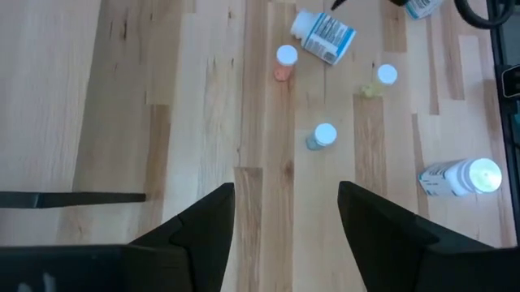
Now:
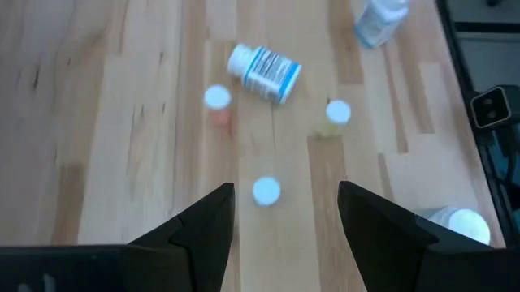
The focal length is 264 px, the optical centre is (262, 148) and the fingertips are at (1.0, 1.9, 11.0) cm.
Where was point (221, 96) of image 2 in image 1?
[290, 54]
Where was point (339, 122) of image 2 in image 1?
[385, 85]
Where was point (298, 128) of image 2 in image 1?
[345, 87]
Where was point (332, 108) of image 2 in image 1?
[382, 70]
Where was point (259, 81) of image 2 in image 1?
[319, 42]
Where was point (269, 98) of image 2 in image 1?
[325, 58]
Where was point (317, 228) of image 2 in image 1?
[356, 172]
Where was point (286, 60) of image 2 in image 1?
[343, 25]
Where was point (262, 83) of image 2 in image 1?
[321, 45]
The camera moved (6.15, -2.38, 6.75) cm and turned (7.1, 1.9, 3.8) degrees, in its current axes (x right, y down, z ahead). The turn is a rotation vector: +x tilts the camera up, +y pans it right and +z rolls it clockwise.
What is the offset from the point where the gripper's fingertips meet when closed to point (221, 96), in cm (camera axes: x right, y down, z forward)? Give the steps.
Same point in image 1: (290, 54)
Lens distortion: small
Corrected for the turn = (290, 54) rotated by (-7.1, -1.9, -3.8) degrees = (275, 88)
Shift in x = 275 - 221 = 54 px
Pixels from centre = 275 - 262 = 13 px
Depth = (focal length · move right - pixels from centre · move ahead) / shift = (264 · 6.15 - 13 · 6.75) / 54 = (1623.6 - 87.75) / 54 = 1535.85 / 54 = 28.4 cm
Right of the camera = (x - centre x) · depth / focal length = (221 - 262) · 28.4 / 264 = -4.4 cm
Down from the camera = (y - centre y) · depth / focal length = (96 - 148) · 28.4 / 264 = -5.6 cm
Offset = (right, down, depth) - fingertips = (-4.4, -5.6, 28.4) - (1.0, 1.9, 11.0) = (-5.4, -7.5, 17.4) cm
Between the fingers? no
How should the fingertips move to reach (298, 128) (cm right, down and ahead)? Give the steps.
Same point in image 1: (345, 87)
Lens distortion: small
Corrected for the turn = (345, 87) rotated by (-7.1, -1.9, -3.8) degrees = (331, 116)
Shift in x = 331 - 298 = 33 px
Pixels from centre = 331 - 262 = 69 px
Depth = (focal length · move right - pixels from centre · move ahead) / shift = (264 · 6.15 - 69 · 6.75) / 33 = (1623.6 - 465.75) / 33 = 1157.85 / 33 = 35.1 cm
Right of the camera = (x - centre x) · depth / focal length = (298 - 262) · 35.1 / 264 = 4.8 cm
Down from the camera = (y - centre y) · depth / focal length = (128 - 148) · 35.1 / 264 = -2.7 cm
Offset = (right, down, depth) - fingertips = (4.8, -2.7, 35.1) - (1.0, 1.9, 11.0) = (3.8, -4.6, 24.1) cm
Between the fingers? no
